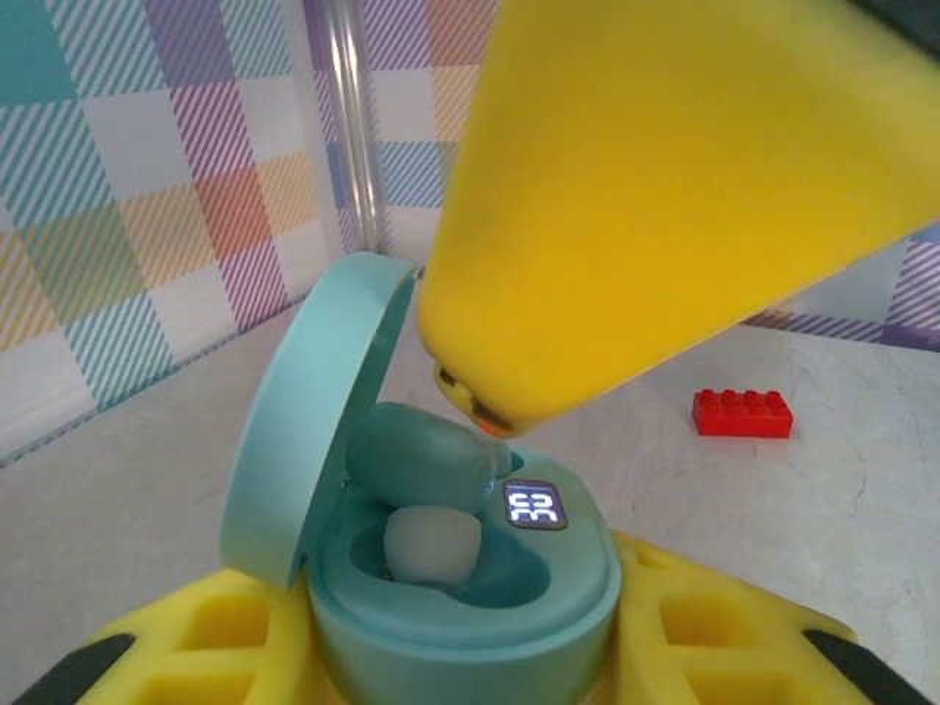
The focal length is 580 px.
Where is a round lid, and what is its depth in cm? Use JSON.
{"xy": [325, 378], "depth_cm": 5.3}
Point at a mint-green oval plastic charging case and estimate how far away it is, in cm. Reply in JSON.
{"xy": [520, 635], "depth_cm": 5.6}
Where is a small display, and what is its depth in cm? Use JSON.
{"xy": [533, 503], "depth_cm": 8.0}
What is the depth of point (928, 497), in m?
0.364
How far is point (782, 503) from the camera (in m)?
0.368
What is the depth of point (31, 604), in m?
0.336
